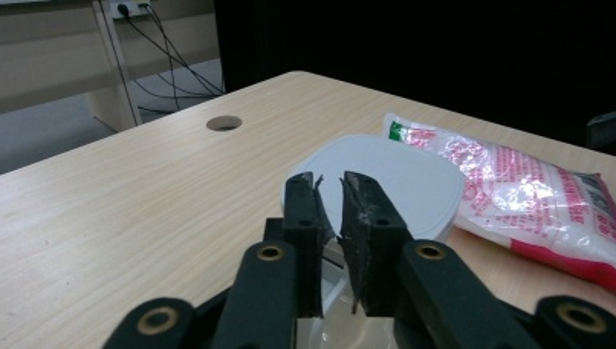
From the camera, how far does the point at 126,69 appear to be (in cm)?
145.7

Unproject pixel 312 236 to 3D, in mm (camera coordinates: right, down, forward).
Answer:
(1, 15, 79)

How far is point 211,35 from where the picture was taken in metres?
1.636

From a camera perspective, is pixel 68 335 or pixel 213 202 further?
pixel 213 202

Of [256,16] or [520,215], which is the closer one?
[520,215]

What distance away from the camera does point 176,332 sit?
0.173 feet

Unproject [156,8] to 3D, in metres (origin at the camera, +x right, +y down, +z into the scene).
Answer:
(-0.654, -0.717, 1.416)

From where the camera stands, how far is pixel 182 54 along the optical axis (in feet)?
5.185

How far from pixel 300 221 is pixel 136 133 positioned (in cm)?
41.9

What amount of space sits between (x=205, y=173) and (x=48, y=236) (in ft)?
0.486

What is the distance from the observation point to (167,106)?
1857 millimetres

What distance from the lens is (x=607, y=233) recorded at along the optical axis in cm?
23.7

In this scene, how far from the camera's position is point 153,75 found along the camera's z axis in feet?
5.629

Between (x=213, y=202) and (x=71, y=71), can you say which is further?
(x=71, y=71)

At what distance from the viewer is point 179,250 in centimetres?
26.9

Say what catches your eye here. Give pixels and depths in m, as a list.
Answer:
- lid [405,182]: 0.155 m
- bag [514,199]: 0.276 m

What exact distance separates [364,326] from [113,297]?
0.175 meters

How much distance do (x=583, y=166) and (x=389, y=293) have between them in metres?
0.425
